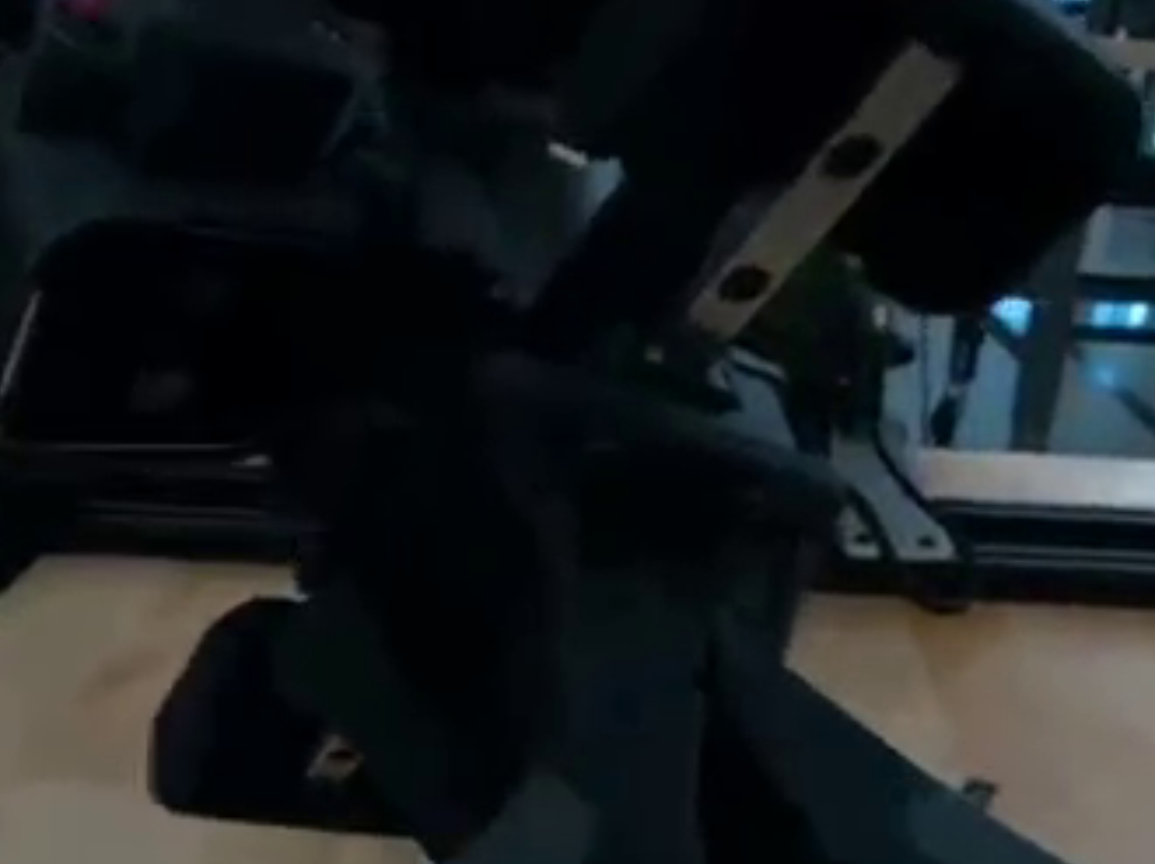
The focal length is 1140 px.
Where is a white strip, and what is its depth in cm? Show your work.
Pixel: (918, 78)
Edge pixels: (703, 331), (938, 58)
Apparent span = √((938 − 703)² + (331 − 58)²) = 360 px
Real span ≈ 4.2 cm
Depth = focal length × real span / apparent span = 1140 × 4.2 / 360 = 13.3 cm
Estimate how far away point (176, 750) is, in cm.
20.9
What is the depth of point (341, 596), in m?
0.16
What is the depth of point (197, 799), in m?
0.21
